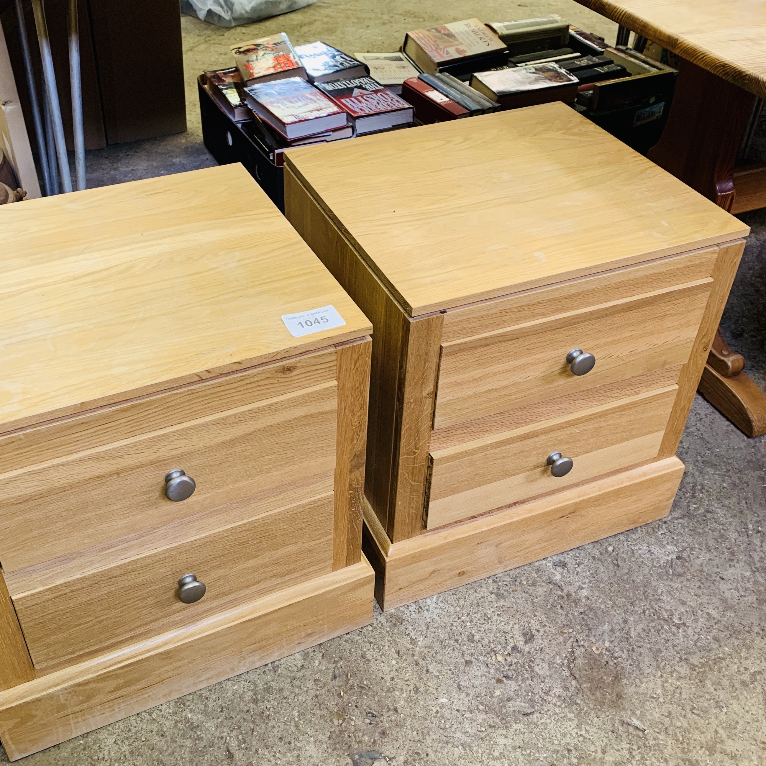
Of the light oak bedside cabinet at (136, 438) and the paperback book at (527, 85), which has the smaller depth? Answer: light oak bedside cabinet
The paperback book at (527, 85) — how long is it (feet)? Number only. Answer: 0.7
How far does the paperback book at (527, 85) sit from the light oak bedside cabinet at (136, 438) (feet)? Number only. Answer: 4.0
